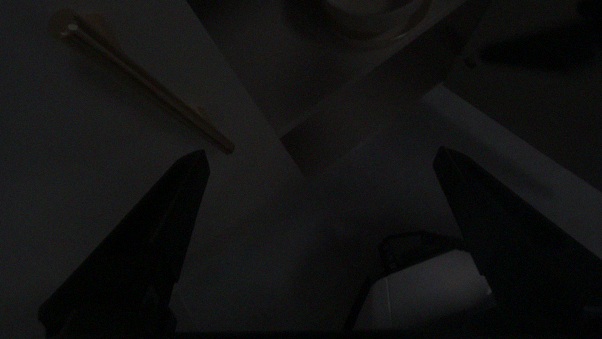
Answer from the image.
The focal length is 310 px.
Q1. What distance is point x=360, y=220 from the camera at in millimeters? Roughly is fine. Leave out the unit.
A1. 775

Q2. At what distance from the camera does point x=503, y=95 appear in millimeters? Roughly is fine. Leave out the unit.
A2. 585

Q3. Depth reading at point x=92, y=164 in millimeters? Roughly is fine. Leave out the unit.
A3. 205

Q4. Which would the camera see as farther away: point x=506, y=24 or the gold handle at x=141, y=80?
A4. point x=506, y=24

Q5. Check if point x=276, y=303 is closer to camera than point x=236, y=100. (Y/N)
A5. N.

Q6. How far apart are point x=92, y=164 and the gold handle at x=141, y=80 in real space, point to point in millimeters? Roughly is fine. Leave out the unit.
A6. 98

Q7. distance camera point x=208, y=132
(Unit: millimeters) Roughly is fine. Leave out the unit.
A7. 213

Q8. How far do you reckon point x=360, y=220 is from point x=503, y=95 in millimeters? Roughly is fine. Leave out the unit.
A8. 411

